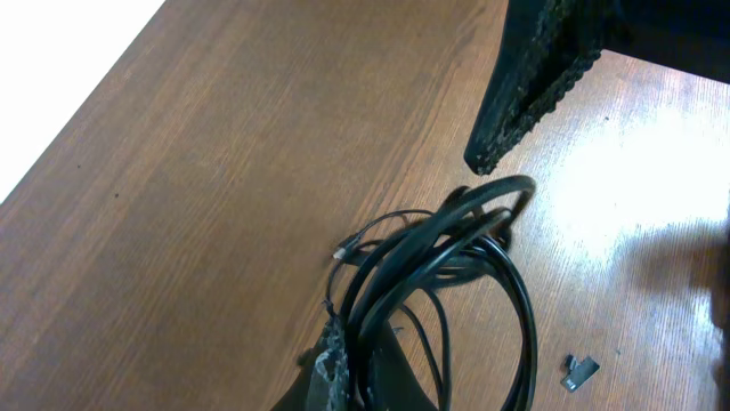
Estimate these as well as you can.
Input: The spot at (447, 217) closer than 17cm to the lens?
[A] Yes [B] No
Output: A
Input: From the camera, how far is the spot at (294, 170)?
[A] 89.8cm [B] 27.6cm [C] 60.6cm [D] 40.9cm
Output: D
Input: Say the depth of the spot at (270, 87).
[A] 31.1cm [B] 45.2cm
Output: B
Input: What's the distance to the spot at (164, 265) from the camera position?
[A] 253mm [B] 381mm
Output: B
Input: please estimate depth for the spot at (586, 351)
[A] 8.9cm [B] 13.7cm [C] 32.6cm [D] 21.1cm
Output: C
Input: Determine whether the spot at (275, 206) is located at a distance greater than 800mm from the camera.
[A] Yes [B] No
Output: B
